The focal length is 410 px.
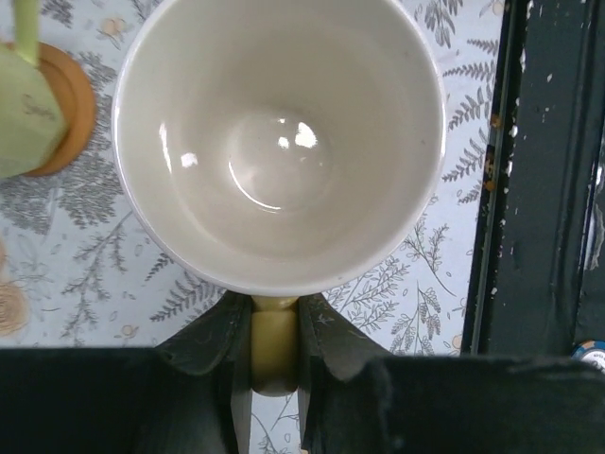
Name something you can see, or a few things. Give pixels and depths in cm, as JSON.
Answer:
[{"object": "yellow cup", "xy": [280, 143], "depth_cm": 14.2}, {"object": "coaster", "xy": [73, 99], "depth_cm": 26.7}]

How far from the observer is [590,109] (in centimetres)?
29.2

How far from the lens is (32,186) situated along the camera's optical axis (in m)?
0.275

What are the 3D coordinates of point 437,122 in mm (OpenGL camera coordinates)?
(35, 28, -110)

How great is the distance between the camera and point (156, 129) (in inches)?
4.38

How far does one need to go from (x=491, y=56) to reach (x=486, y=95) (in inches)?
1.05

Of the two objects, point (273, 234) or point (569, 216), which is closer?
point (273, 234)

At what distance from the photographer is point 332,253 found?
118mm

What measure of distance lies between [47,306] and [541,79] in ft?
1.260

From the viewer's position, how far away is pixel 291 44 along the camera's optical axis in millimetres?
122

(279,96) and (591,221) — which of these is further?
(591,221)

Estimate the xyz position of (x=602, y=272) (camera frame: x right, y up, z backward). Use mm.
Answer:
(213, -33, -298)

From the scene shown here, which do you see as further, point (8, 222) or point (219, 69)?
point (8, 222)

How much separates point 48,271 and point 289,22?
25.8 cm

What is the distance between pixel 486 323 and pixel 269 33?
261mm

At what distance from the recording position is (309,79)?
0.426 feet

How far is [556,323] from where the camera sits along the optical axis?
0.980ft

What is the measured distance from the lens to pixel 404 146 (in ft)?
0.391
